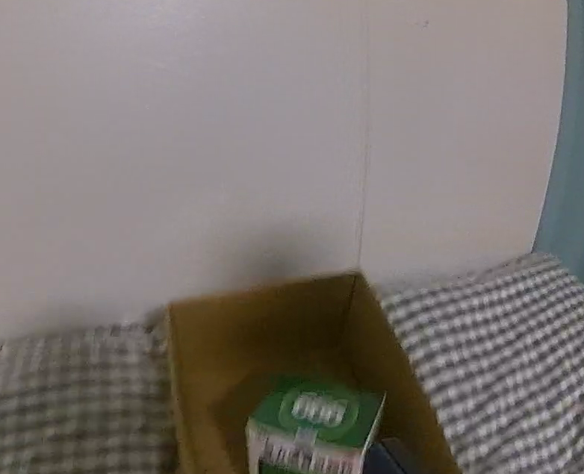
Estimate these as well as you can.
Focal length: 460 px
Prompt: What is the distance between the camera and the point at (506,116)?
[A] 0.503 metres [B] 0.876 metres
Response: [A]

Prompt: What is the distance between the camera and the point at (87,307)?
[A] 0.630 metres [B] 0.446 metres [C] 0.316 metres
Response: [B]

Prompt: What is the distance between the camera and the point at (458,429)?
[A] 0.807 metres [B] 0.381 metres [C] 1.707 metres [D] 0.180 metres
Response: [B]

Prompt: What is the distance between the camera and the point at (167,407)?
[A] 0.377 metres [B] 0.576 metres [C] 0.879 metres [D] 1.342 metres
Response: [A]

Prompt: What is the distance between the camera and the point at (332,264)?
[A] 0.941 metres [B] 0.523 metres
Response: [B]

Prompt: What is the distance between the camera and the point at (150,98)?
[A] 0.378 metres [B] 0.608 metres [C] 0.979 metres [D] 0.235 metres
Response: [A]

